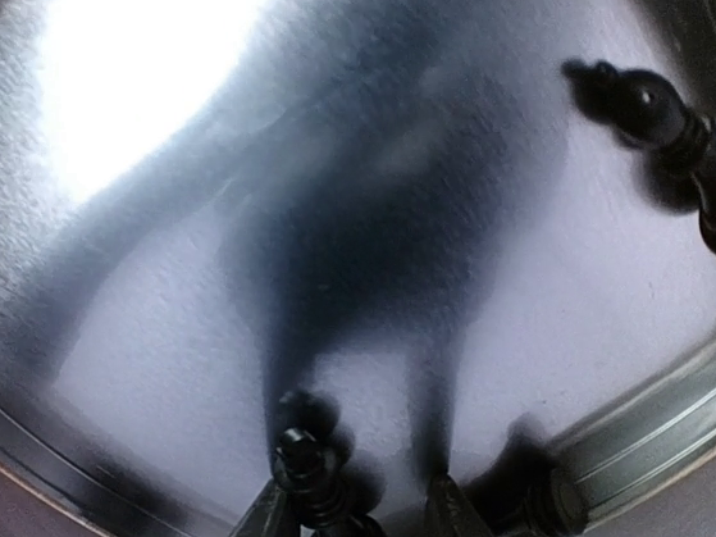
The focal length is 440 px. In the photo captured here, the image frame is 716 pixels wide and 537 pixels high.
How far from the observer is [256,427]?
8.2 centimetres

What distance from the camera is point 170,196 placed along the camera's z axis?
2.26 inches

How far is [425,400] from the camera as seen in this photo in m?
0.08

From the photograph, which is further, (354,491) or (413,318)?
(354,491)

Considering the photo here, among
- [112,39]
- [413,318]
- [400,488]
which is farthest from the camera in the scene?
[400,488]

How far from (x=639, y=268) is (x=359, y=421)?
5.9 centimetres

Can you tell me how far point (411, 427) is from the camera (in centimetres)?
8.2

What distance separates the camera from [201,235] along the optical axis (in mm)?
60

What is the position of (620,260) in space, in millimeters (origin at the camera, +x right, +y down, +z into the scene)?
(44, -1, 63)

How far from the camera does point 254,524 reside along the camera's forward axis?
7.1cm

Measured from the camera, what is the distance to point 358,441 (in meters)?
0.09

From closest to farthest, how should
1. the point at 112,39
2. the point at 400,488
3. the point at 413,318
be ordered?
the point at 112,39
the point at 413,318
the point at 400,488

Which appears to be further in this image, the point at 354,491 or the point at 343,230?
the point at 354,491

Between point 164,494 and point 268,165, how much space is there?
9.5 cm

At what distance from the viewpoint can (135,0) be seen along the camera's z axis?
1.69 inches

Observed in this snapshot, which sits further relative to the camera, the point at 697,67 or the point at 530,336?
the point at 530,336

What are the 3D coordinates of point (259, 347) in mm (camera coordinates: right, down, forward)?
(-17, 13, 71)

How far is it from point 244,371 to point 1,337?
57 millimetres

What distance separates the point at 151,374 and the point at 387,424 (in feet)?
0.15

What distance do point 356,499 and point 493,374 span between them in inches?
1.97

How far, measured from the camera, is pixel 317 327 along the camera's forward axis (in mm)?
69

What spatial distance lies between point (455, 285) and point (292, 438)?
4.5 centimetres

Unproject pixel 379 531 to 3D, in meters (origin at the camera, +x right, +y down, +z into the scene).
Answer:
(0.006, 0.066, 0.096)
